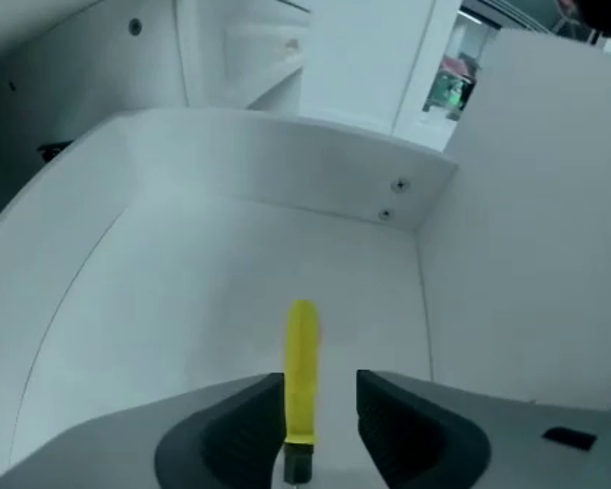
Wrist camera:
From the lens, the spot at pixel (327,410) is about 0.114 m away.
In this photo, of the spot at pixel (174,355) and the open white drawer at pixel (281,170), the one closer to the camera is the spot at pixel (174,355).
From the camera's viewpoint, the farther of the spot at pixel (202,115) and the spot at pixel (451,380) is the spot at pixel (202,115).
Along the camera's viewing axis, the spot at pixel (367,267) is 0.172 m out.
From the lens, the spot at pixel (243,150) is about 0.168 m away.
Measured from the camera, the spot at pixel (493,105) is 0.107 m away.
The straight-line distance between the spot at pixel (327,410) and the open white drawer at pixel (281,170) is 0.175 m.
